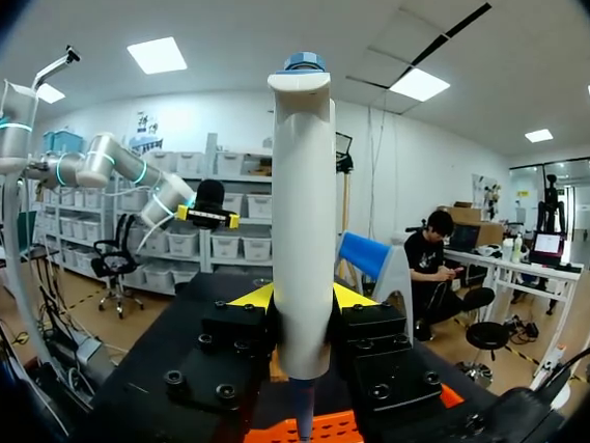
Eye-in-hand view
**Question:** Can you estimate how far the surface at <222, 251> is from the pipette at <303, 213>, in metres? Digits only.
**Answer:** 2.176

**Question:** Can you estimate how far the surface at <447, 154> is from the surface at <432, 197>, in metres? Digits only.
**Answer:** 0.921

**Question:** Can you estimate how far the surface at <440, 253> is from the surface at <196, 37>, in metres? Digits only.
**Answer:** 2.943

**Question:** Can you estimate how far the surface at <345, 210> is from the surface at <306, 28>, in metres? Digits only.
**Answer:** 1.890

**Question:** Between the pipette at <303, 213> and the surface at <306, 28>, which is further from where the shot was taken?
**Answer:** surface at <306, 28>

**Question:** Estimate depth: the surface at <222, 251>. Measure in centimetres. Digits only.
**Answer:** 210.2

